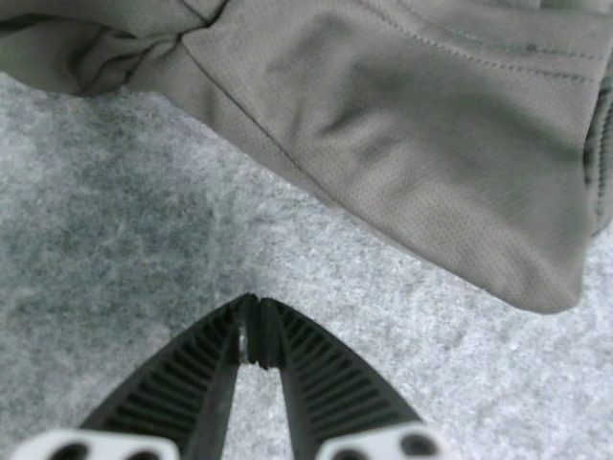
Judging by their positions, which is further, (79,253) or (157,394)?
(79,253)

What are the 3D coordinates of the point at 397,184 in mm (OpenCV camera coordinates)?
(29, -12, 128)

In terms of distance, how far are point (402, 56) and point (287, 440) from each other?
0.13m

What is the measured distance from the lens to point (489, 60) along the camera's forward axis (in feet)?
0.45

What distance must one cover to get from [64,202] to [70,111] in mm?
31

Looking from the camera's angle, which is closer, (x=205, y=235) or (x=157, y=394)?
(x=157, y=394)

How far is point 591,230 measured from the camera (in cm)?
12.6

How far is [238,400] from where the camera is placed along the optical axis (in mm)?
138

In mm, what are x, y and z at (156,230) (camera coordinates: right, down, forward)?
(-48, 2, 144)

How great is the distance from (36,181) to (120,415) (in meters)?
0.10

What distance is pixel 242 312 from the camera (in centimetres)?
11.6

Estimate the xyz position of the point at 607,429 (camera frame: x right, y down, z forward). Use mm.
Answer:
(103, 69, 145)

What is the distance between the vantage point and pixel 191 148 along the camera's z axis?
0.489ft

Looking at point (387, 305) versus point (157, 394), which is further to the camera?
point (387, 305)

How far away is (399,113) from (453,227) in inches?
1.49

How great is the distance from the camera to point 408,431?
7.5 centimetres

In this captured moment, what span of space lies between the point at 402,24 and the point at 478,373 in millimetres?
116

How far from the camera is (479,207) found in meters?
0.12

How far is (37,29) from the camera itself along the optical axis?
0.12 metres

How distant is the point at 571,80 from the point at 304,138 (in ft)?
0.28

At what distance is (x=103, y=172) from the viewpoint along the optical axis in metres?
0.15
